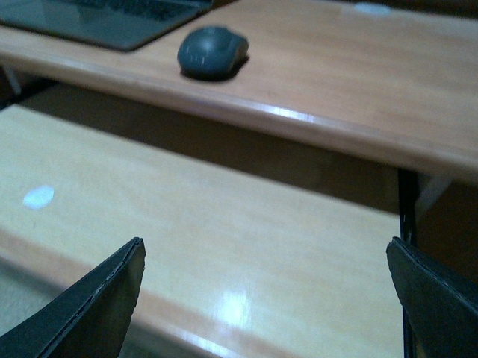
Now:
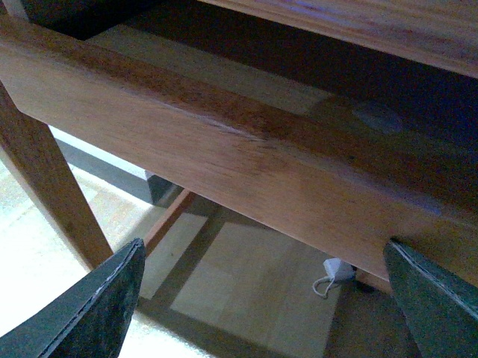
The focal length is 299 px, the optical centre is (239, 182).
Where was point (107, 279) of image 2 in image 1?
on the gripper
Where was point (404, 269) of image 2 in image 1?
on the gripper
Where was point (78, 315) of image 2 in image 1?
on the gripper
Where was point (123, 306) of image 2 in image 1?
on the gripper
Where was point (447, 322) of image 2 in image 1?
on the gripper
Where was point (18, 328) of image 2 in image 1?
on the gripper
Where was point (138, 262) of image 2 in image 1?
on the gripper
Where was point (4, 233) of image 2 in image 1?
out of view
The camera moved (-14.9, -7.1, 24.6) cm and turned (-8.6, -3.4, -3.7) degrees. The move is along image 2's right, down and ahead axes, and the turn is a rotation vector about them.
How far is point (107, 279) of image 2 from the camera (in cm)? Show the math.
In image 1: it moves with the camera, so can't triangulate
Depth ≈ 7.7 cm
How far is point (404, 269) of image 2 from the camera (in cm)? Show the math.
In image 1: it moves with the camera, so can't triangulate
Depth ≈ 9.0 cm
